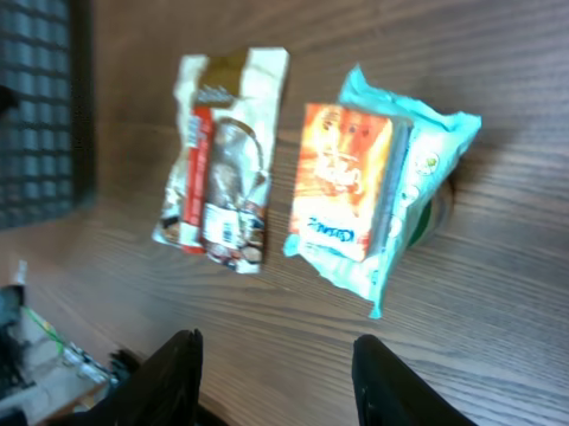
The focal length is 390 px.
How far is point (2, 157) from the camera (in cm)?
49.5
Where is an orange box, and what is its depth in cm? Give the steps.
Location: (347, 135)
Edges: (325, 245), (351, 110)
Span in pixels = √((351 - 325)² + (245 - 110)²) = 137 px
Real span ≈ 7.2 cm
Distance = focal length × real span / span in pixels = 390 × 7.2 / 137 = 20.5 cm
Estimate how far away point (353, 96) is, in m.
0.218
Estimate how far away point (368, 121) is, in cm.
18.3
